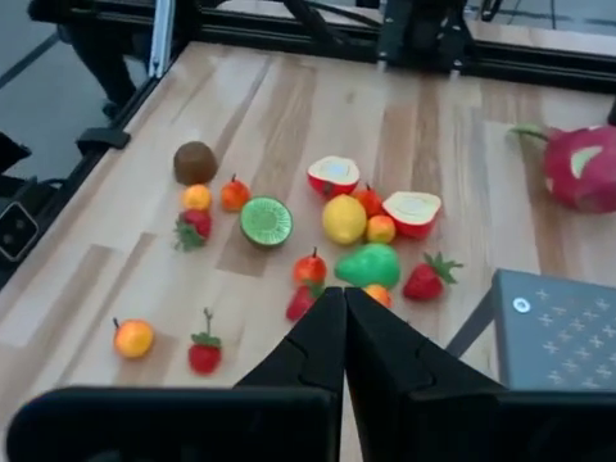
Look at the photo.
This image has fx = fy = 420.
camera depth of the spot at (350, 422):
32cm.
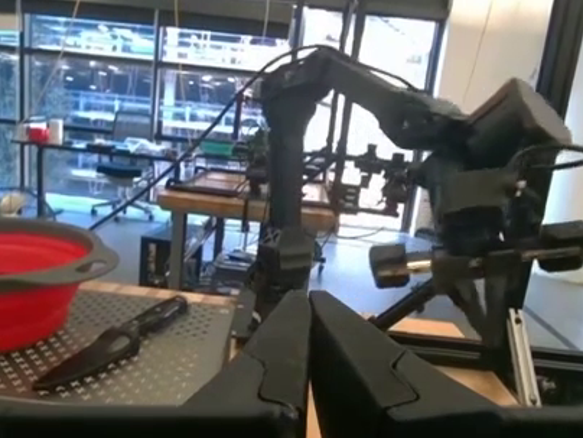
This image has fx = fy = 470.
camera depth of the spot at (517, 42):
377cm.
